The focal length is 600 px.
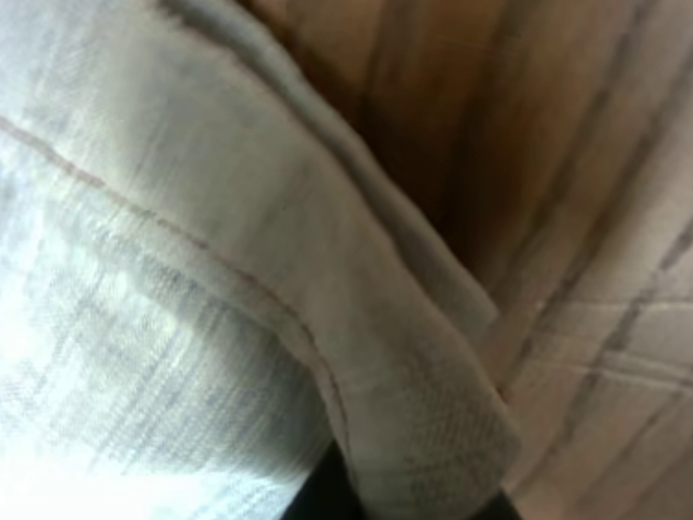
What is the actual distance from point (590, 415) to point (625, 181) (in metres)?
0.040

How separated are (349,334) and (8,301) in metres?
0.053

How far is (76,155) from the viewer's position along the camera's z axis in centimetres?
7.8

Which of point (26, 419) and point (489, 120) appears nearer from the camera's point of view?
point (489, 120)

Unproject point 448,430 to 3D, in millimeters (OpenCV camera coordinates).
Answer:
(13, 21, 73)

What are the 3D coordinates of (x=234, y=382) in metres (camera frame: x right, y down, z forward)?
(-0.016, 0.018, 0.091)

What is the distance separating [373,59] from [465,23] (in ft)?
0.036

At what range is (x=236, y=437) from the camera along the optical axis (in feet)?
0.319

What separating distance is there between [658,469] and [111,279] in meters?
0.089

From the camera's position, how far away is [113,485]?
0.111m

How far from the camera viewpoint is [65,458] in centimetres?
11.0

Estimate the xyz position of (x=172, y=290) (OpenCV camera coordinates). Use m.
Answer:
(-0.024, 0.004, 0.086)

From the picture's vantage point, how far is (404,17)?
65mm

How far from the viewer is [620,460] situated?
0.094 metres

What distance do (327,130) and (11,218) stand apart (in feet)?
0.152

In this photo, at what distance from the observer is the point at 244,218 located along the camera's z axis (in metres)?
0.078

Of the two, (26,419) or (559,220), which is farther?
(26,419)

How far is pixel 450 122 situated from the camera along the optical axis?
0.231ft

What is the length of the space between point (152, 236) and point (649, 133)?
0.209 ft

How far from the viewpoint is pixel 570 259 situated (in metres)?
0.077
